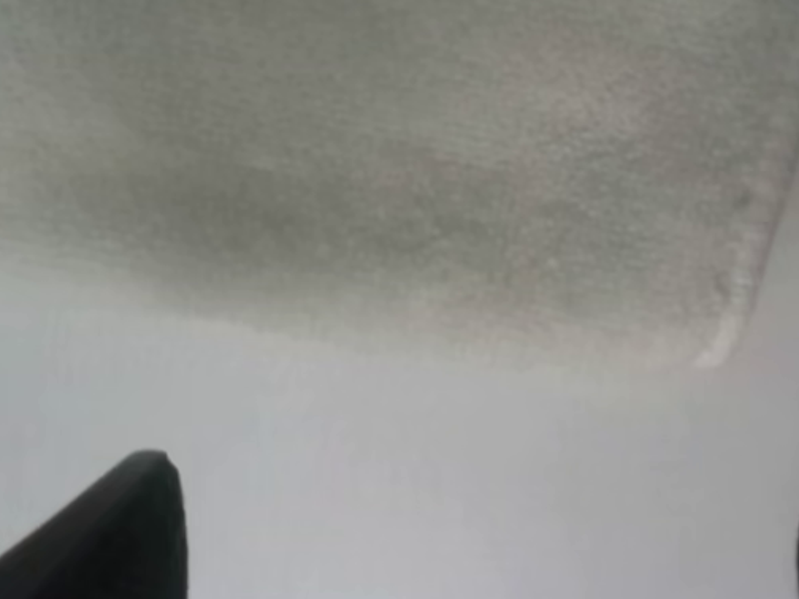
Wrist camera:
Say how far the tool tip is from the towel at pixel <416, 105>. Around 0.057 meters.
